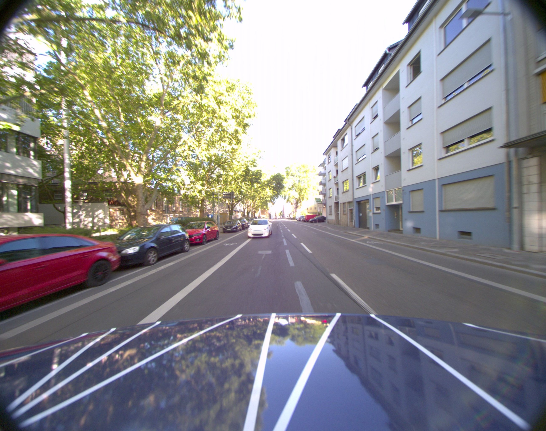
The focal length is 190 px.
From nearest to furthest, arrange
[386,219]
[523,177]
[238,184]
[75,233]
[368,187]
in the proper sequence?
[523,177]
[75,233]
[386,219]
[368,187]
[238,184]

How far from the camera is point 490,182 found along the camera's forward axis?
7.95m

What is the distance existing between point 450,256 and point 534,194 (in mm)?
3149

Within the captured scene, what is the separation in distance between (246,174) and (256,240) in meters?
10.8

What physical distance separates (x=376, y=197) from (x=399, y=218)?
266cm

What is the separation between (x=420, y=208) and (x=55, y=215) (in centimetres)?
4213

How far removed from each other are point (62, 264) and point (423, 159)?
51.8ft

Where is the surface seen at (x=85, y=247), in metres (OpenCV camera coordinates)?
(-4.65, 0.74, 4.73)

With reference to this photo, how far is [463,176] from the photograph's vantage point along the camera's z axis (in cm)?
896

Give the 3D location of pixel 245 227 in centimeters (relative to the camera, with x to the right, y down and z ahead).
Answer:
(-392, 133, 2606)

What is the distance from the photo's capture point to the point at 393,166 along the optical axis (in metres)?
15.5

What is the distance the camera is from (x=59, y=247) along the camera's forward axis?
13.9 feet

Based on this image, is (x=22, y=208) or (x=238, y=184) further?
(x=238, y=184)

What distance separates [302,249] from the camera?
9.75 m

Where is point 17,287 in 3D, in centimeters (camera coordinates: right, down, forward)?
(-440, 120, 329)

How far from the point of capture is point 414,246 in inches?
385

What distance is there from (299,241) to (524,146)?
9880 millimetres

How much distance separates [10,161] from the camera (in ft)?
50.7

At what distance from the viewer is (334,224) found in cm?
3009

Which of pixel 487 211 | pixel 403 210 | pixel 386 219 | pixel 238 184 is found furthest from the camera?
pixel 238 184

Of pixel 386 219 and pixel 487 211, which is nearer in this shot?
pixel 487 211

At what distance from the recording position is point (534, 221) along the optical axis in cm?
653

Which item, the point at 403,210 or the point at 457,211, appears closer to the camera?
the point at 457,211
